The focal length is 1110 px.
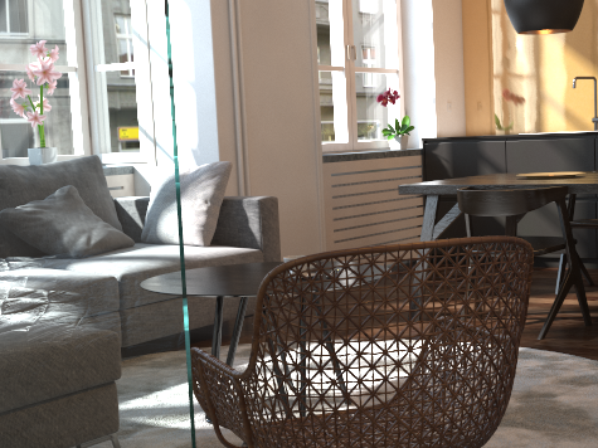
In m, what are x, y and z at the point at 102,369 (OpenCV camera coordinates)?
(-0.29, 0.22, 1.69)

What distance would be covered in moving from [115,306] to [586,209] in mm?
5816

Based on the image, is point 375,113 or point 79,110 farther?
point 375,113

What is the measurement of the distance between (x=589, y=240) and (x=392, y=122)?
21225mm

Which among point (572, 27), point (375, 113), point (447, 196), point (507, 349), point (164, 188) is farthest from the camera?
point (375, 113)

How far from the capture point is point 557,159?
716 centimetres

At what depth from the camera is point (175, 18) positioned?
6.14 m

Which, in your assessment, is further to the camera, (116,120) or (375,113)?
(375,113)

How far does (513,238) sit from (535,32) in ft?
11.6

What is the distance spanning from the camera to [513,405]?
369cm

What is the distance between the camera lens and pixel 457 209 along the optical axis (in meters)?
5.39

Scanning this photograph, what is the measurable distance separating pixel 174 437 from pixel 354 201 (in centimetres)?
552

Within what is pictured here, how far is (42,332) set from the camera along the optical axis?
176cm

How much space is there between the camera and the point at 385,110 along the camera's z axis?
5523 centimetres

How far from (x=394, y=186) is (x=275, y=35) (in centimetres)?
155

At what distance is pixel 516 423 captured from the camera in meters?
3.48

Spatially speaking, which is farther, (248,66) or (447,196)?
(447,196)

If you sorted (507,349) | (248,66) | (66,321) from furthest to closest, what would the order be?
(248,66)
(507,349)
(66,321)

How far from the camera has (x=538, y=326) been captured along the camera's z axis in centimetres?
518

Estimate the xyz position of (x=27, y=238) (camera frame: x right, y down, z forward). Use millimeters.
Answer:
(-418, 23, 1761)

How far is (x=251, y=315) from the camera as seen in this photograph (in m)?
5.42

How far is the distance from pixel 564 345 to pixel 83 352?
3.34 m

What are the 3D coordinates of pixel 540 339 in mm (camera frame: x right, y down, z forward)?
(1071, 511, 4857)
